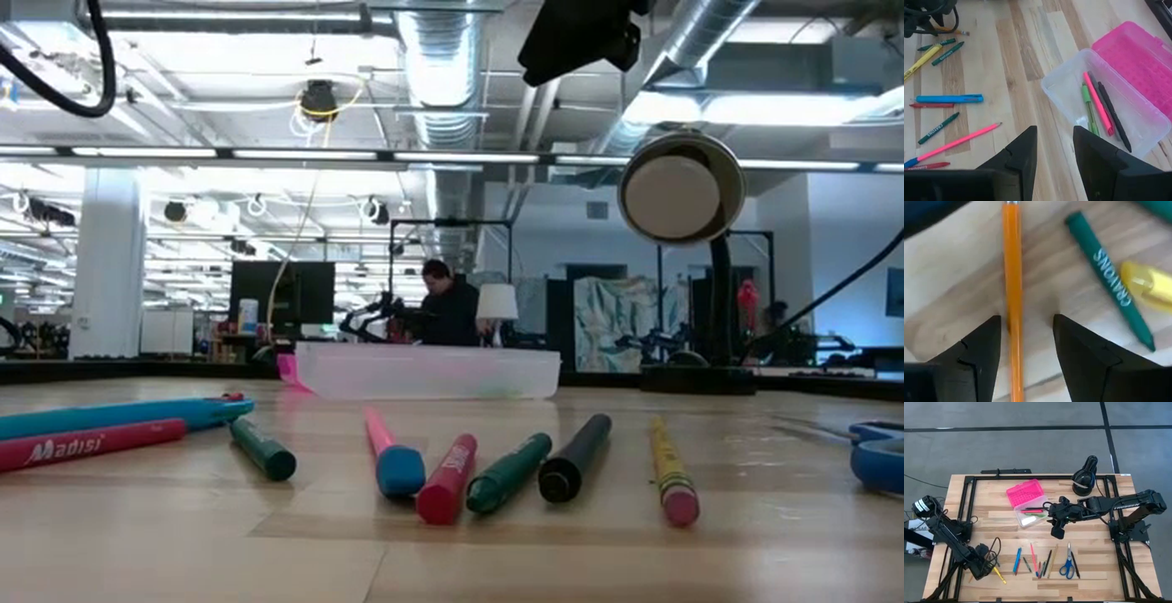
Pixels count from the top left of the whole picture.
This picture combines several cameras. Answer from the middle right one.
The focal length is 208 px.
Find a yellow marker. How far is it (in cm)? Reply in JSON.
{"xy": [1168, 287], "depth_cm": 9.3}
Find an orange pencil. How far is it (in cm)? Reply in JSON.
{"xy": [1012, 287], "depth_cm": 9.8}
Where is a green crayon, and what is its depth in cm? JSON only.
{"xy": [1111, 293], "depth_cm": 9.9}
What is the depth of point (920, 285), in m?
0.102
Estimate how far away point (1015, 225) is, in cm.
8.8
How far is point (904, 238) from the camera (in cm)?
9.2
